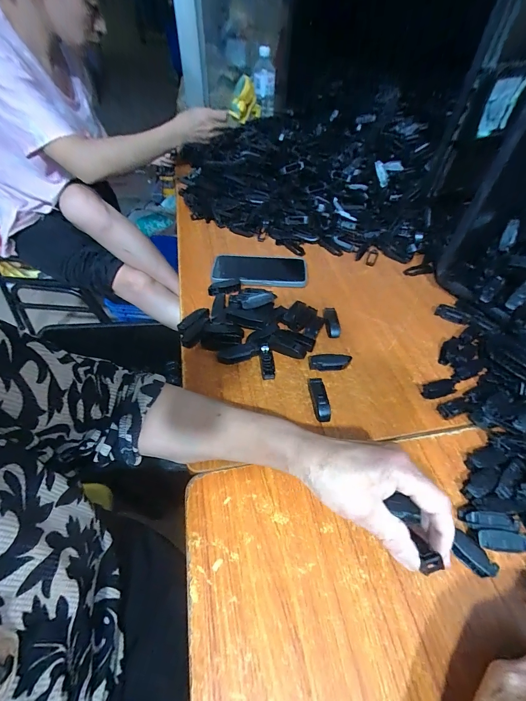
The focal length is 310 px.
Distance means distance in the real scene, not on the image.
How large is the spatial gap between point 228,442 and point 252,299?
23.7 centimetres

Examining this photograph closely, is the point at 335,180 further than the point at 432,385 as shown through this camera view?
Yes

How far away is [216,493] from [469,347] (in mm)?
391

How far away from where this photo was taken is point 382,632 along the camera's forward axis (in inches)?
9.87

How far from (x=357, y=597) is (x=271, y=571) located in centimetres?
7.5

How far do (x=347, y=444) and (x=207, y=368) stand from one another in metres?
0.212

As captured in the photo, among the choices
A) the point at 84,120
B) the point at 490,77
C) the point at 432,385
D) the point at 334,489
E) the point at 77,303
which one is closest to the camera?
the point at 334,489

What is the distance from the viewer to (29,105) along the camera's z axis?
22.65 inches

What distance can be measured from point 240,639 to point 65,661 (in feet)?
0.397

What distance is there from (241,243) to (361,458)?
503 mm

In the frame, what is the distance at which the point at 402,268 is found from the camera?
59.6 cm

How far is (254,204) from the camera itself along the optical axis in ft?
2.136

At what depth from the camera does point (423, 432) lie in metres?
0.365

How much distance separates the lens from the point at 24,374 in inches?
9.14

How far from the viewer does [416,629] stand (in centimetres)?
25.4

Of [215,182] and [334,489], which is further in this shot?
[215,182]

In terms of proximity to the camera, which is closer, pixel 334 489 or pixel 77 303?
pixel 334 489

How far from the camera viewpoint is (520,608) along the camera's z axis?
264 mm

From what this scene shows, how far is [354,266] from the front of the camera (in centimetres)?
59.7

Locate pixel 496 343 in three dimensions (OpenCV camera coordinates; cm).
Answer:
(33.1, -0.9, 44.4)

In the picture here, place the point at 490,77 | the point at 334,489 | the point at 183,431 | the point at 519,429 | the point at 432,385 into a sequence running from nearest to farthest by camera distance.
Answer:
the point at 334,489, the point at 183,431, the point at 519,429, the point at 432,385, the point at 490,77

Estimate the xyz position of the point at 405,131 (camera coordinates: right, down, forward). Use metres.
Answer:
(0.328, -0.504, 0.720)

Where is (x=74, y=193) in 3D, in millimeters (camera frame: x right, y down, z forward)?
(-411, -341, 680)
